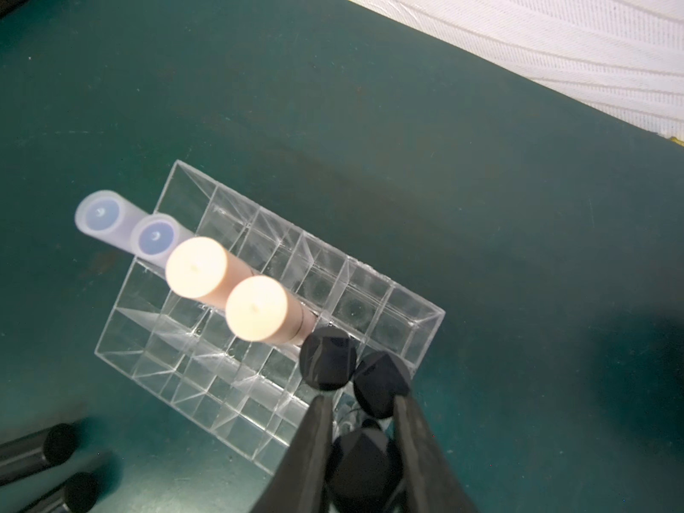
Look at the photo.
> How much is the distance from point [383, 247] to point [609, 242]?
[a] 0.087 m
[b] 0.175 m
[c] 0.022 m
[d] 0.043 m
[b]
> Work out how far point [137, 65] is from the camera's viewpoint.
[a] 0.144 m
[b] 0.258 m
[b]
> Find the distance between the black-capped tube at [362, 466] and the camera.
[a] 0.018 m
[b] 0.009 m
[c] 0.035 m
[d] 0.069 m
[d]
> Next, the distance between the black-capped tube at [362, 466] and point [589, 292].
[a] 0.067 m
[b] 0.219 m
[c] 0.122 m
[b]
